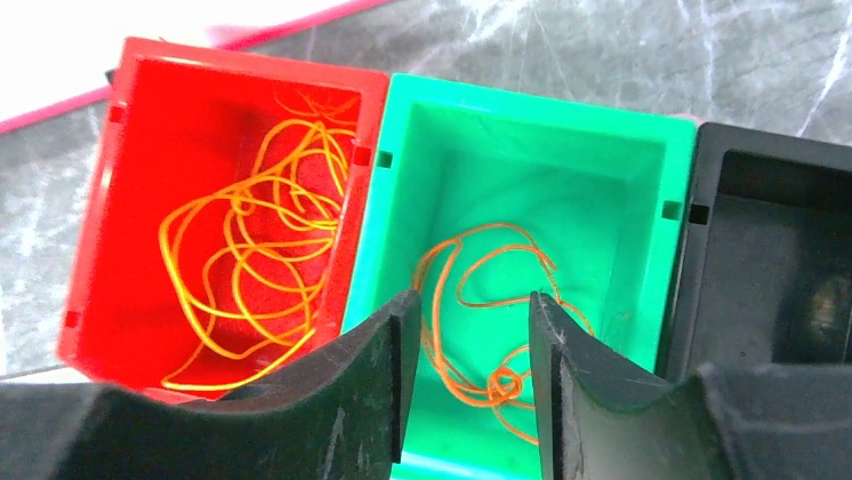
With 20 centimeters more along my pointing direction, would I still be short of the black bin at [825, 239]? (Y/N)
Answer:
N
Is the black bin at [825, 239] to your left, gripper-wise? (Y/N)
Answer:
N
